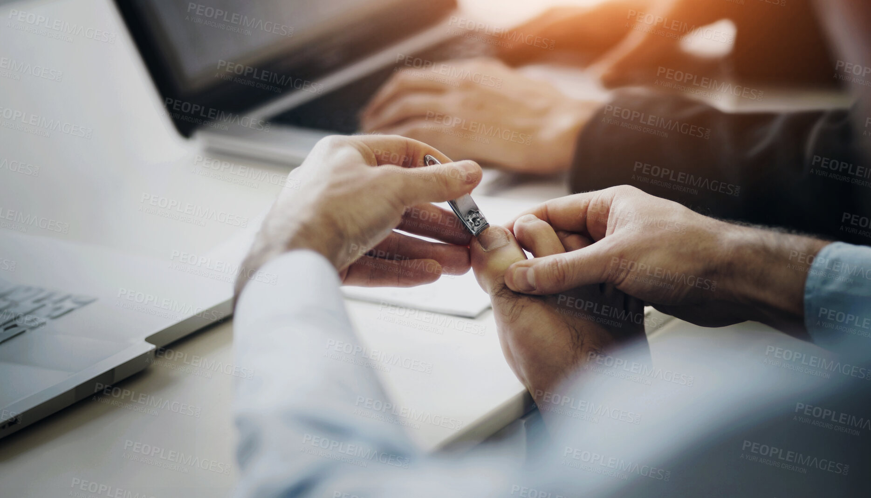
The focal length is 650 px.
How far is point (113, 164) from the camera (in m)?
0.506
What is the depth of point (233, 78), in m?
0.493
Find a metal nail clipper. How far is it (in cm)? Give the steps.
Position in the image: (464, 207)
Edges: (426, 155), (482, 231)
Size in pixels = √((482 − 426)² + (231 − 155)²) = 94 px
Physical size ≈ 5.0 cm
Depth = focal length × physical size ÷ size in pixels = 650 × 5.0 ÷ 94 = 34.6 cm
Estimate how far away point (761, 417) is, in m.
0.266
